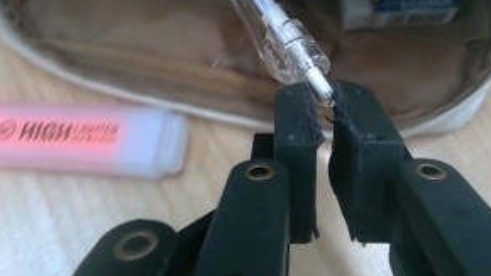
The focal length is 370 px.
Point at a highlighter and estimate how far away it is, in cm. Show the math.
Position in the image: (126, 141)
Edge pixels: (57, 170), (59, 106)
Size in pixels = √((59 − 57)² + (170 − 106)²) = 64 px
Actual size ≈ 2.4 cm
Depth = focal length × actual size ÷ size in pixels = 370 × 2.4 ÷ 64 = 13.9 cm
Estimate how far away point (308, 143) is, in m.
0.071
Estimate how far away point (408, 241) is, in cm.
6.7
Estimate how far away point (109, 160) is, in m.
0.125
